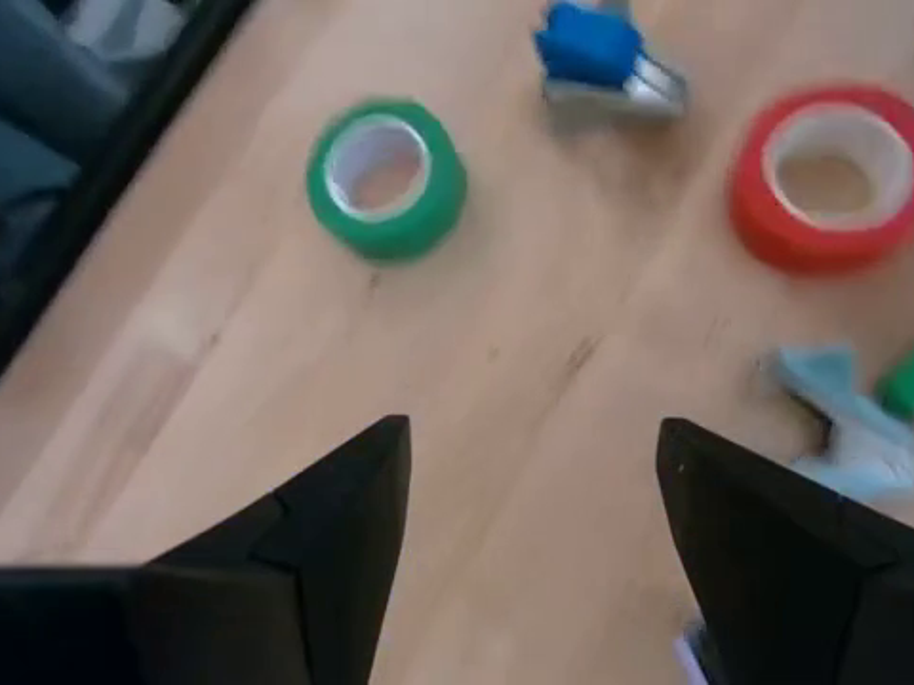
If I tell you to grab whichever is farther right in the image, which do you take, the green tape roll located at (385, 130) or the red tape roll located at (852, 122)? the red tape roll
Would the red tape roll located at (852, 122) be right of centre in a horizontally flipped copy of this image? no
Scanning the image from right to left, would you reach the green tape roll located at (385, 130) after or before the gripper? after
